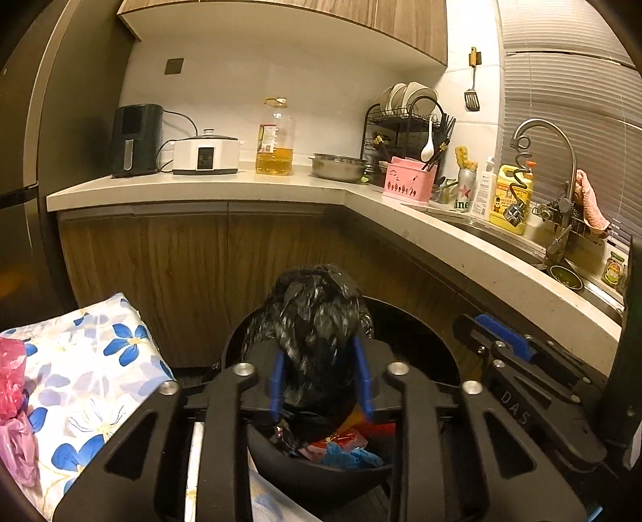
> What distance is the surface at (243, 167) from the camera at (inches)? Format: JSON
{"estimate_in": 41.6}
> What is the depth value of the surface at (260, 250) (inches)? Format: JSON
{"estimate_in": 28.8}
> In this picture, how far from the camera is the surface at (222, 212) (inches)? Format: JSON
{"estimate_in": 25.5}
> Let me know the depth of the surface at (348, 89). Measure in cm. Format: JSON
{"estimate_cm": 109.7}
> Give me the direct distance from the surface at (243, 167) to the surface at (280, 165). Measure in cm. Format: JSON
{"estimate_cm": 22.4}
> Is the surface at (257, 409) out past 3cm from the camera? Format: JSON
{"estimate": true}
